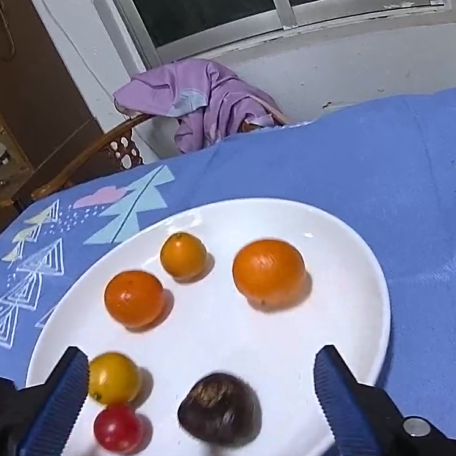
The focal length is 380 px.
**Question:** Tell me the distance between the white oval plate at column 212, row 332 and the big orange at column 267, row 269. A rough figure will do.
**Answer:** roughly 0.06 metres

